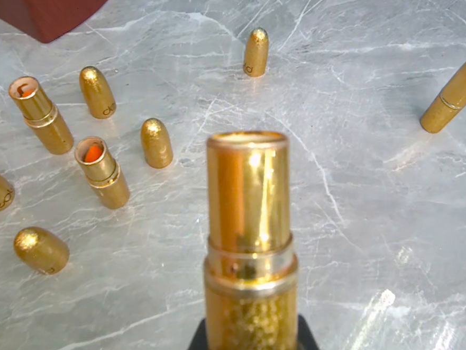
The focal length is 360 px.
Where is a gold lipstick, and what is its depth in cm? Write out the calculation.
Position in the image: (252, 259)
Edge pixels: (206, 293), (296, 293)
Span in pixels = 296 − 206 = 90 px
Physical span ≈ 1.7 cm
Distance from the camera = focal length × physical span / span in pixels = 360 × 1.7 / 90 = 6.8 cm
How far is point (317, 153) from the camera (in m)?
0.268
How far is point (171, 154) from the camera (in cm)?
25.0
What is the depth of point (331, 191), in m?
0.253
